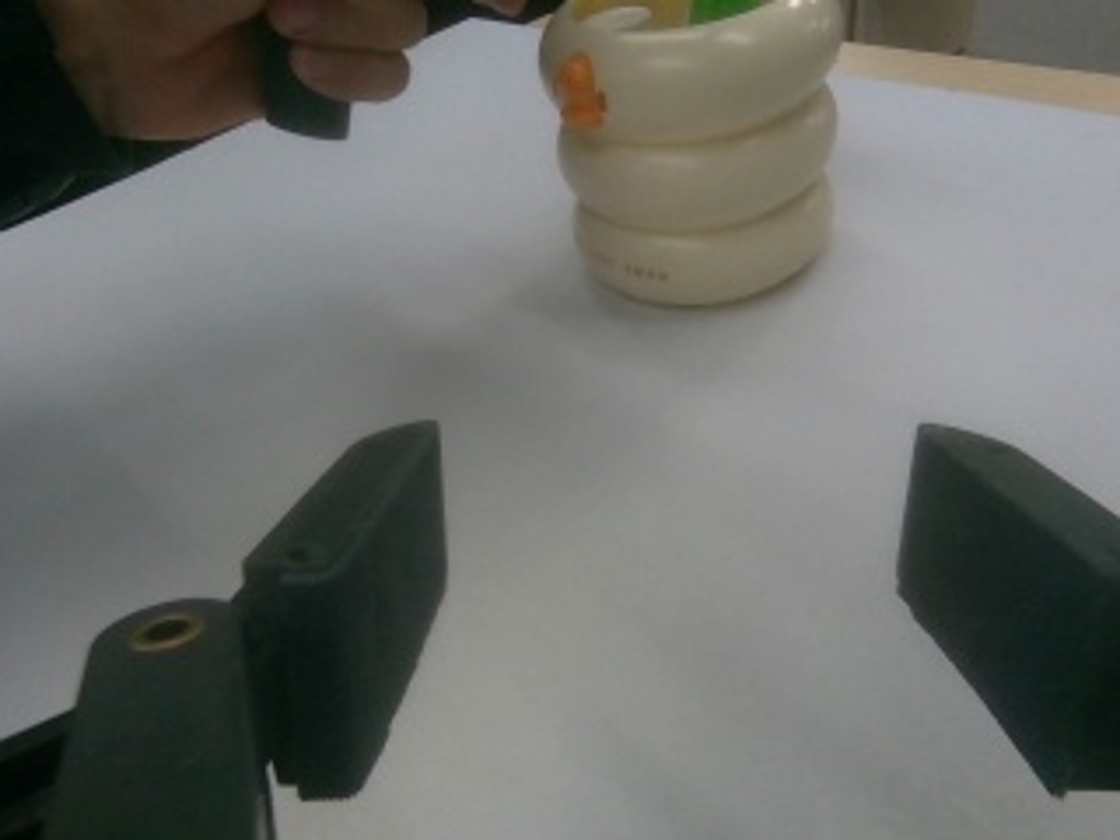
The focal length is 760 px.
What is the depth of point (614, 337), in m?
0.29
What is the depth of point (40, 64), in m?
0.20
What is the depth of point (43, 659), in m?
0.22
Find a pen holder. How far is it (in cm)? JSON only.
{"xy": [694, 103], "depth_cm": 23.1}
